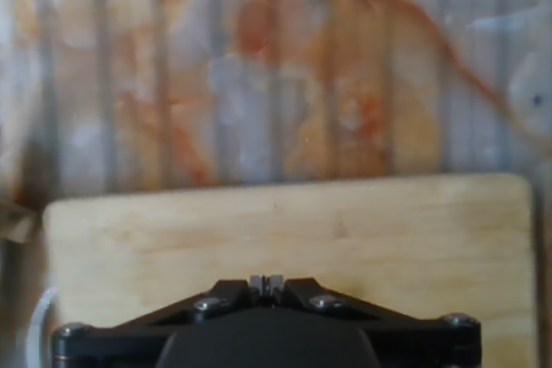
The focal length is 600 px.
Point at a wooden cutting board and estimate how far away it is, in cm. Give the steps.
Pixel: (413, 242)
Edges: (55, 284), (533, 270)
Apparent span = sqrt((533 - 55)**2 + (284 - 270)**2) = 478 px
True span ~ 33.2 cm
Depth = focal length * true span / apparent span = 600 * 33.2 / 478 = 41.7 cm
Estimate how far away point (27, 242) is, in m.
0.436
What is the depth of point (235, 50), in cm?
42.4
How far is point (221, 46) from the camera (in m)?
0.424
